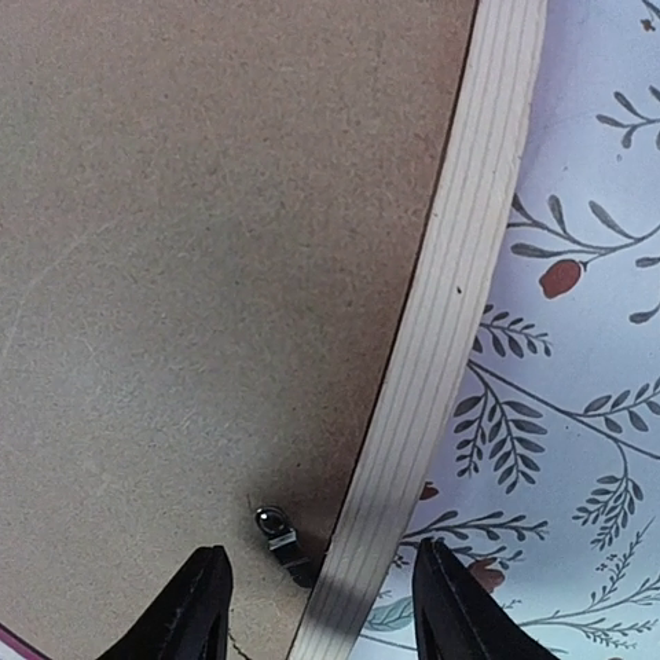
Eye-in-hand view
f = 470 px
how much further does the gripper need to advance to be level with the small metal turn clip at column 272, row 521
1.5 centimeters.
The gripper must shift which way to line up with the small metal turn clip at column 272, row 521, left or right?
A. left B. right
A
